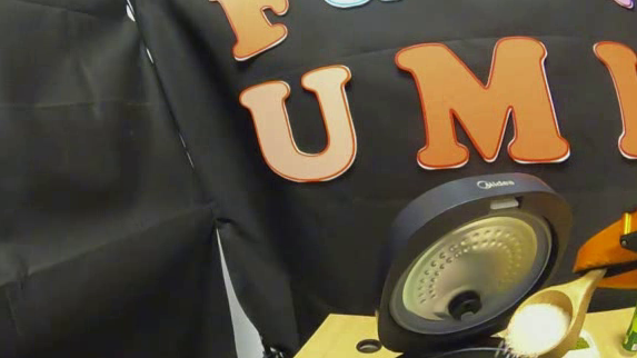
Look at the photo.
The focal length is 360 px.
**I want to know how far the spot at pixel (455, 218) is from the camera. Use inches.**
Roughly 11.9 inches.

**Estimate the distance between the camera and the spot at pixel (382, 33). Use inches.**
Roughly 30.3 inches.

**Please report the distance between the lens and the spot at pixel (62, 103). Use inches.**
Roughly 25.8 inches.

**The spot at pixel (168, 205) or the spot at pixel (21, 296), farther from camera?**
The spot at pixel (168, 205).

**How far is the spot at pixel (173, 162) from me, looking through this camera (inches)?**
Roughly 39.5 inches.

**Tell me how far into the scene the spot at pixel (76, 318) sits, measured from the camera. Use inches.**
Roughly 21.2 inches.

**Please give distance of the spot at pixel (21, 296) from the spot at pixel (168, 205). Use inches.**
Roughly 20.7 inches.

